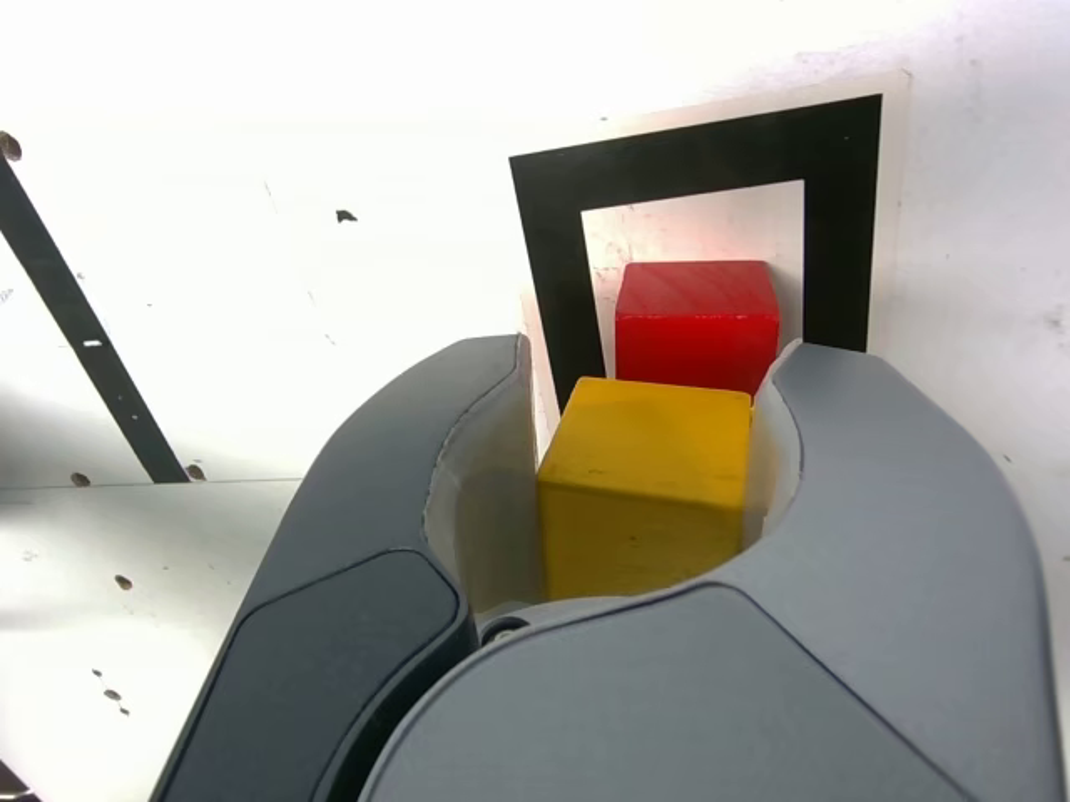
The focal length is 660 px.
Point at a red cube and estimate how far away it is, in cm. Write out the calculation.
Position in the image: (698, 323)
Edge pixels: (614, 327), (779, 327)
Size in the image = 779 - 614 = 165 px
Real size ~ 4.0 cm
Distance = focal length * real size / size in the image = 660 * 4.0 / 165 = 16.0 cm
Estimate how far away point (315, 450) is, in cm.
26.0
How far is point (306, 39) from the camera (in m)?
0.181
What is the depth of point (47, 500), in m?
0.310
